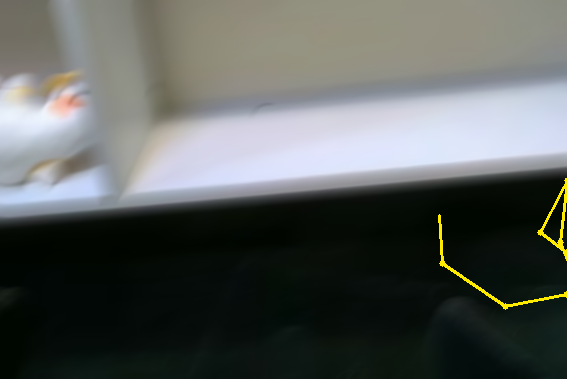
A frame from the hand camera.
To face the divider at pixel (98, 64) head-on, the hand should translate 9 centimetres left and 0 centimetres up.
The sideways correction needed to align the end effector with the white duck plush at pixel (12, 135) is 17 centimetres left.
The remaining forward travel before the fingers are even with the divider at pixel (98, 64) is 21 centimetres.
